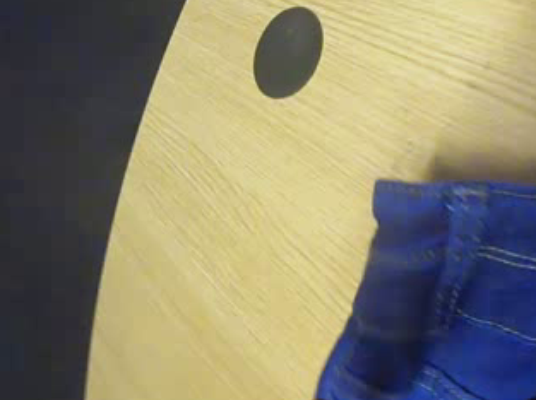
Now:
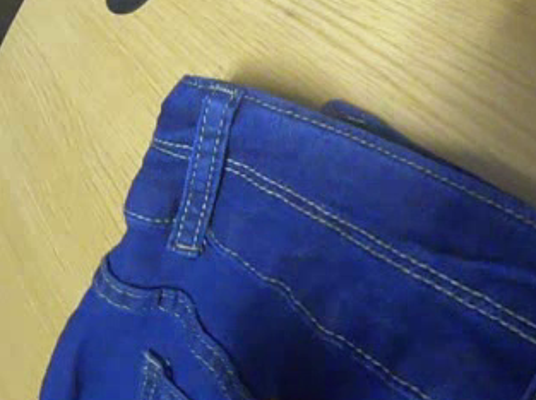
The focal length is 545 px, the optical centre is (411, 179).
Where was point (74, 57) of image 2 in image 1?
[233, 143]
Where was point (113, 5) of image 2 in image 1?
[268, 90]
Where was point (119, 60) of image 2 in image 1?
[289, 144]
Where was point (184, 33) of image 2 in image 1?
[360, 113]
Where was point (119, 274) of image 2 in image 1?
[352, 350]
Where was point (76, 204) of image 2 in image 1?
[267, 284]
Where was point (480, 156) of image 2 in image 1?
out of view
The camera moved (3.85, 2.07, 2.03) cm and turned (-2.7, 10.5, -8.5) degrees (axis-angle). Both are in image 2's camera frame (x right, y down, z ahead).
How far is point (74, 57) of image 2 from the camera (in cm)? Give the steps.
Same point in image 1: (233, 143)
Lens distortion: too large to triangulate
Depth by eye ~ 25.7 cm
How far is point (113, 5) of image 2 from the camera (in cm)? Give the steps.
Same point in image 1: (268, 90)
Lens distortion: too large to triangulate
Depth by eye ~ 24.7 cm
